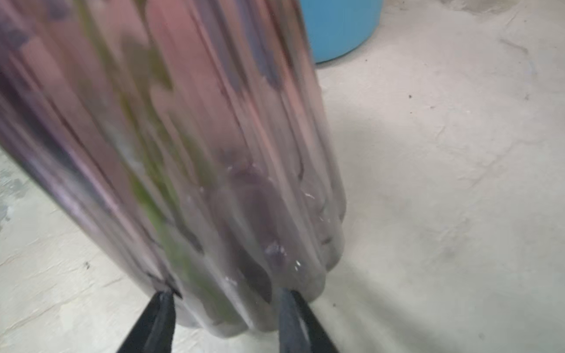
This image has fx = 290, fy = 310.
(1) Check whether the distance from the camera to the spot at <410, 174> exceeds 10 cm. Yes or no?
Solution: yes
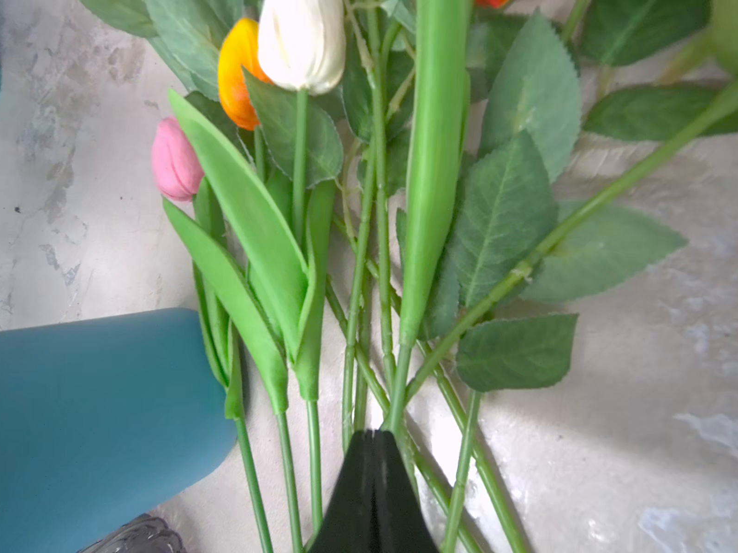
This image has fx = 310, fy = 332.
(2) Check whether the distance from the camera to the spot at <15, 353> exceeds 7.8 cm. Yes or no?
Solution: yes
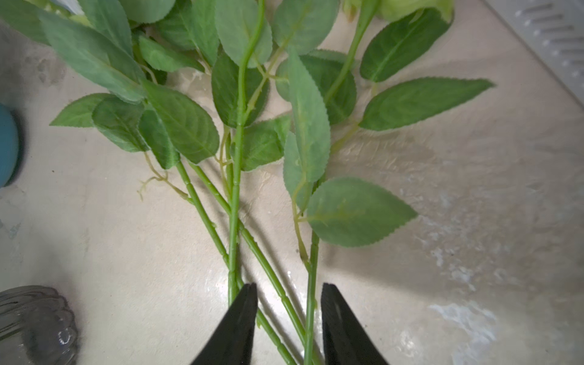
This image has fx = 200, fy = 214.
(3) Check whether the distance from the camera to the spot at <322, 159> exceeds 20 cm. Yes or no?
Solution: no
